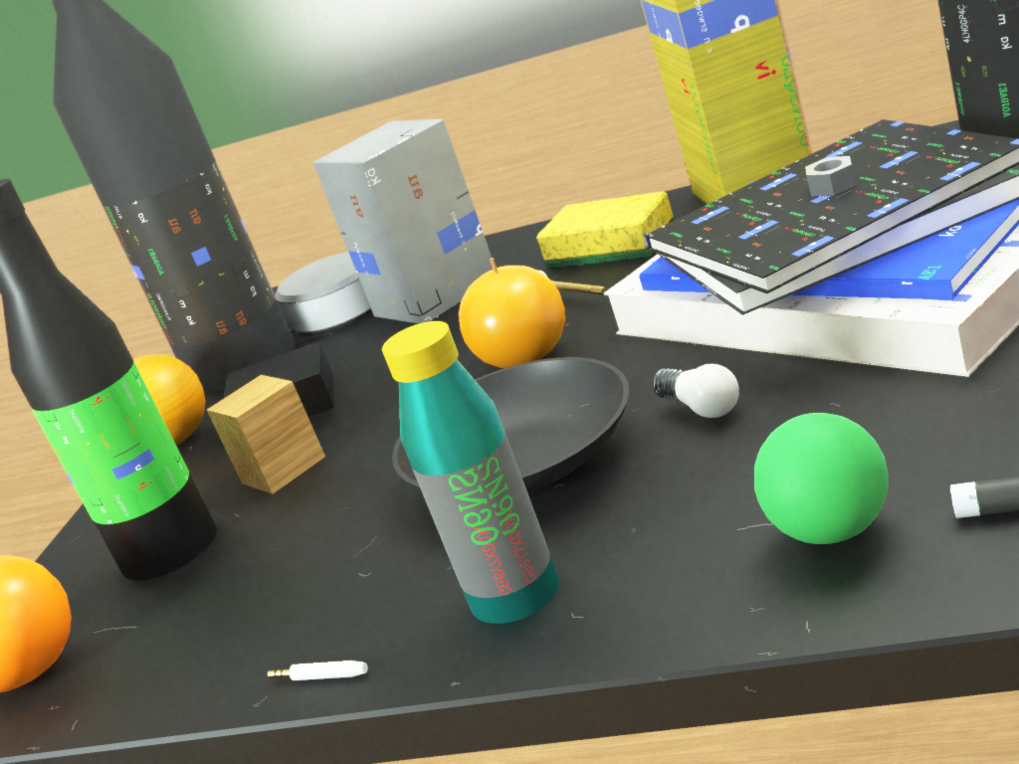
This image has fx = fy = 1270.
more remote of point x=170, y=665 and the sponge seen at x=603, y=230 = sponge seen at x=603, y=230
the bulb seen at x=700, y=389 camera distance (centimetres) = 67
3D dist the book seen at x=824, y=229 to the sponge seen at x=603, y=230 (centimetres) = 25
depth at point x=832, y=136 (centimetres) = 315
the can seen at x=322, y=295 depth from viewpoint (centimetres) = 98
